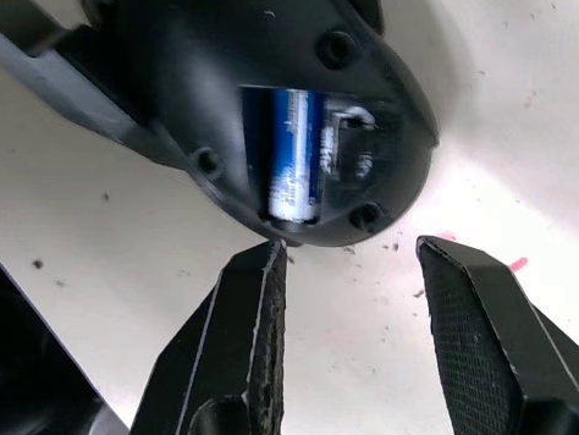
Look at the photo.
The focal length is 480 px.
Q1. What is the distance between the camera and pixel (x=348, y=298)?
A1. About 147mm.

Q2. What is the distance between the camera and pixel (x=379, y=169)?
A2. About 119mm.

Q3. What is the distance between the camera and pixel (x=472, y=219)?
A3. About 135mm.

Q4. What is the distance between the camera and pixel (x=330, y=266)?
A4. About 147mm.

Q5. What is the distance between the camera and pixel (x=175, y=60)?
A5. About 119mm.

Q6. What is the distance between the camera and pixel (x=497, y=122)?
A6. About 129mm.

